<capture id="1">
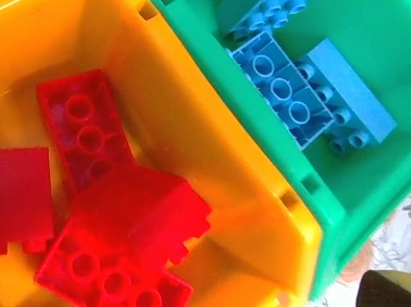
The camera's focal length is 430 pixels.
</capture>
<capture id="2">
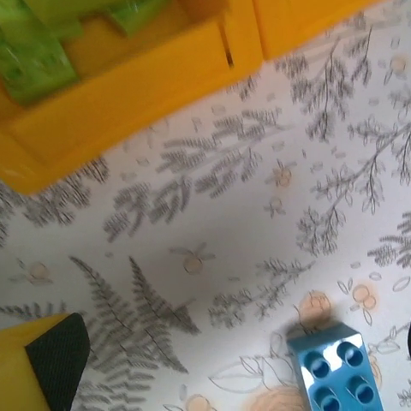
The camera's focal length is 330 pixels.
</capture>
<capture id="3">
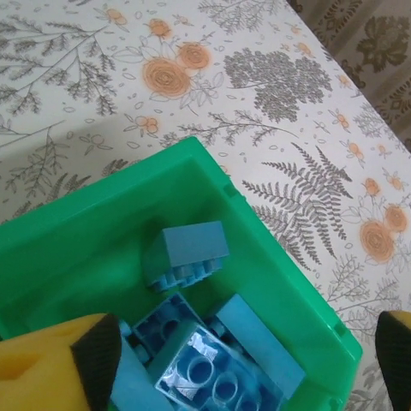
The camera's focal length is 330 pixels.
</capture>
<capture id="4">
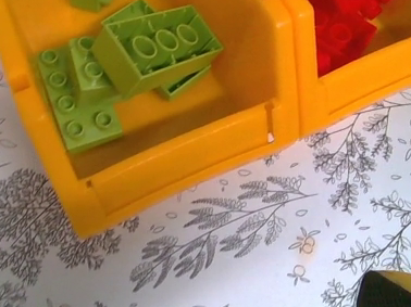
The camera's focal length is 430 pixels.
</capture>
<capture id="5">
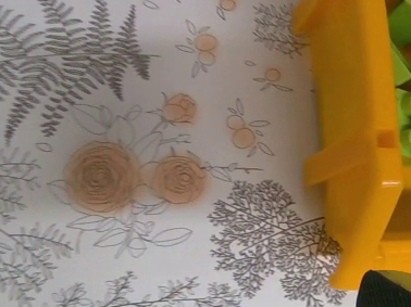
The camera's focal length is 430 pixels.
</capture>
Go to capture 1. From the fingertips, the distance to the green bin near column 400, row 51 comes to 7.6 inches.
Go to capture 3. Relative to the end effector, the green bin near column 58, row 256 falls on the left.
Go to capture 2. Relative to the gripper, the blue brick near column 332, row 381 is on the right.
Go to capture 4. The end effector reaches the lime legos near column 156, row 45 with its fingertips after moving 0.2 inches to the right, 0.8 inches up and 5.5 inches forward.
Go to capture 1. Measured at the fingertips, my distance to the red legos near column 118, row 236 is 3.4 inches.
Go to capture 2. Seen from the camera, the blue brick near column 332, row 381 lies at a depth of 5.8 inches.
